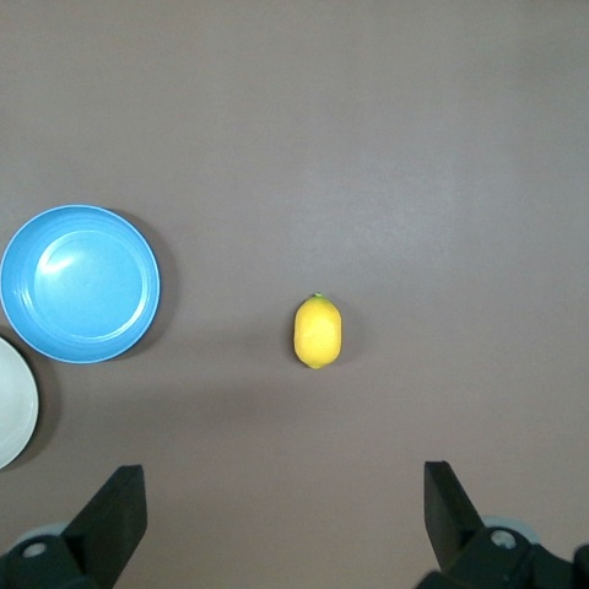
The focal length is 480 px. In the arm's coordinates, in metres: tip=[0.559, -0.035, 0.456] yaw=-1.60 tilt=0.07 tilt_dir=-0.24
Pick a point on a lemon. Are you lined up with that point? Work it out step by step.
Lemon: at (318, 318)
Spot straight below the gripper: (300, 328)
Gap right in the picture ≈ 0.022 m
Gap up in the picture ≈ 0.013 m
Picture right, in the arm's axes = (cos(yaw), sin(yaw)) = (cos(-1.60), sin(-1.60)) = (-0.029, -1.000)
Picture up, in the arm's axes = (-sin(yaw), cos(yaw)) = (1.000, -0.029)
Move = gap right × picture right + gap up × picture up = 0.022 × (-0.029, -1.000) + 0.013 × (1.000, -0.029) = (0.012, -0.022) m
New position = tip + move = (0.559, -0.035) + (0.012, -0.022) = (0.571, -0.057) m
Length of the move = √(0.012² + (-0.022)²) = 0.025 m
Lined up (within 0.02 m)? 0.025 ≥ 0.02, so no
